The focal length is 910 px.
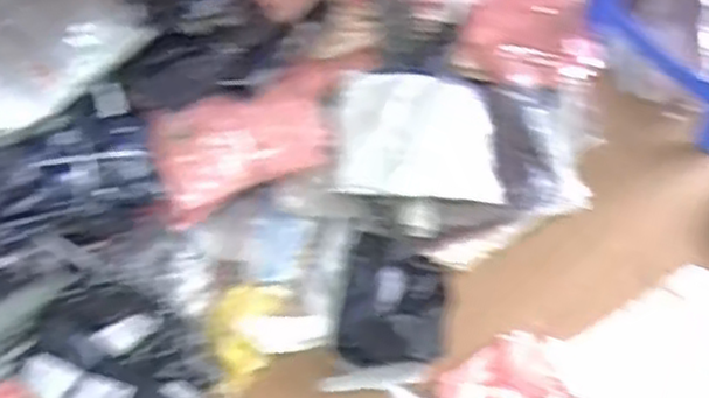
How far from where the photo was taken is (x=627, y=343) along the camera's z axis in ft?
4.422

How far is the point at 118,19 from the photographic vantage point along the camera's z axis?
1175mm

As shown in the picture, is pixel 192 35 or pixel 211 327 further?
pixel 211 327

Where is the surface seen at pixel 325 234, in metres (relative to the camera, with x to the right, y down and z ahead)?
(-0.044, 0.055, 1.428)

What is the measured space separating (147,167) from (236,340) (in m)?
0.280

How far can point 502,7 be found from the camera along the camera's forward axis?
61.53 inches

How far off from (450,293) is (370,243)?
0.475 ft

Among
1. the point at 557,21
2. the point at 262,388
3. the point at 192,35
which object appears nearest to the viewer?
the point at 192,35

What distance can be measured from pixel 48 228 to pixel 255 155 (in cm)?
29.5

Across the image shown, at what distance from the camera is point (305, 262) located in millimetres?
1419

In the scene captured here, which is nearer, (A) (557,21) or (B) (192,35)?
(B) (192,35)

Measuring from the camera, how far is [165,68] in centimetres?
124.4

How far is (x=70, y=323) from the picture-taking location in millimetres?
1347

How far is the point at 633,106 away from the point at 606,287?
0.325 meters

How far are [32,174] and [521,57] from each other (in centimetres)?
82.2

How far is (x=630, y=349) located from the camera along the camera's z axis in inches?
52.67

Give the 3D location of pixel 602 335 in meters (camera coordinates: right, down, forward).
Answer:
(0.378, 0.209, 1.361)

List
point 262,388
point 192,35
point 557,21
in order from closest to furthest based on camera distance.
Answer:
point 192,35 → point 262,388 → point 557,21

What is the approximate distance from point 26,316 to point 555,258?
30.94 inches

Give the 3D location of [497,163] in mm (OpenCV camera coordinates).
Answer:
(221, -54, 1398)

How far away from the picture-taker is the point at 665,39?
4.636 ft

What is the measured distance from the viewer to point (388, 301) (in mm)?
1383

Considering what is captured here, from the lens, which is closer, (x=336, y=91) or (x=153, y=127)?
(x=153, y=127)
